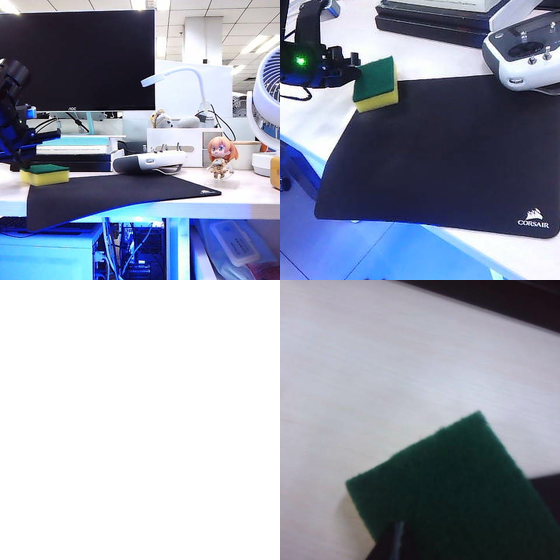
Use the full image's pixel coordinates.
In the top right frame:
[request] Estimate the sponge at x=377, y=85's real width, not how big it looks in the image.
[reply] ~2.9 in
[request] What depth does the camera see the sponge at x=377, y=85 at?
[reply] ~22.6 in
